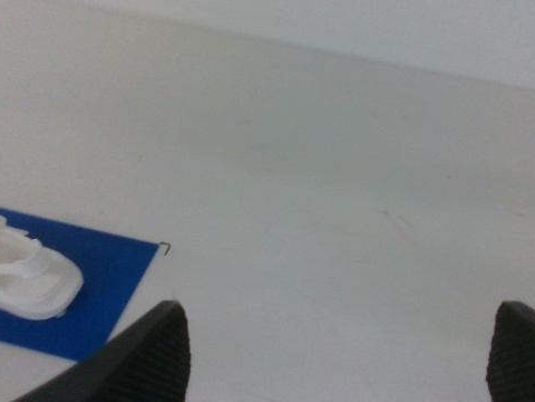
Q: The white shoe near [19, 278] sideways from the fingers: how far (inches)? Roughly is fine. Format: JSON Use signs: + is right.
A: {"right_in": -8}
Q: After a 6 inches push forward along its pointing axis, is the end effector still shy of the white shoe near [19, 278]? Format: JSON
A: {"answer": true}
